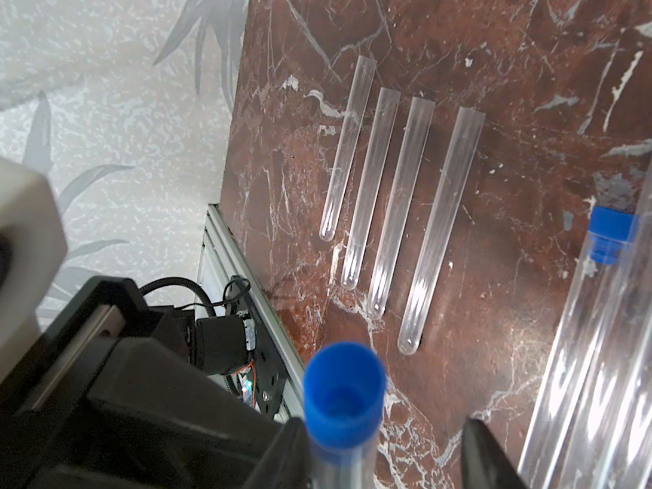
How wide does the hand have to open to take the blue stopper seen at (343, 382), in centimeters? about 1.5 cm
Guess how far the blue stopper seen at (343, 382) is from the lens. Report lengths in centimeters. about 7.7 cm
